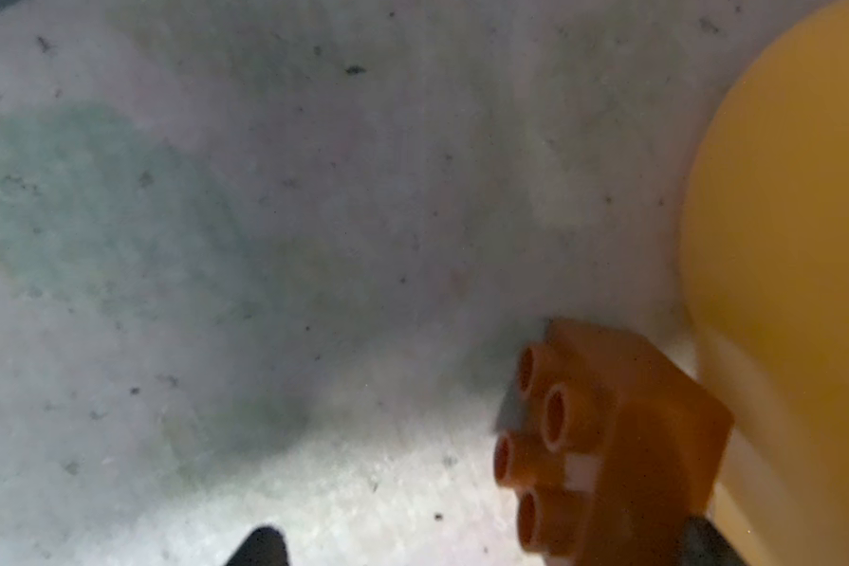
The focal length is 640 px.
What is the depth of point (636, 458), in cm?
9.2
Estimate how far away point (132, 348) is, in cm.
10.7
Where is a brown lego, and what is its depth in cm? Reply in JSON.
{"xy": [609, 465], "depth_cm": 9.2}
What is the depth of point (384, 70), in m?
0.108
